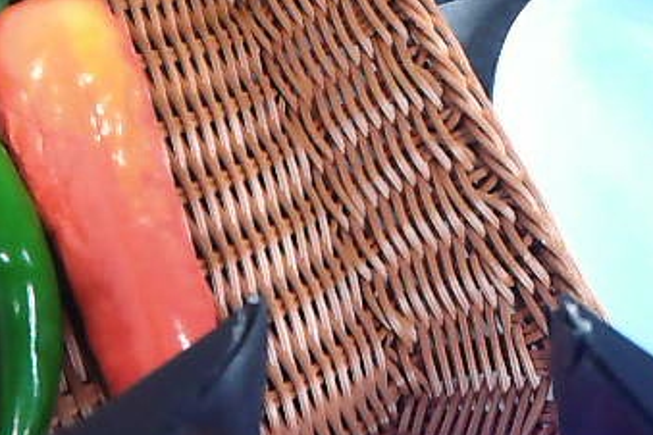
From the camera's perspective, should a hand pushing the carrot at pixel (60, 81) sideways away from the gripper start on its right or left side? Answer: Right.
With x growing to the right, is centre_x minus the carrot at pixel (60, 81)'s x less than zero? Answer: No.
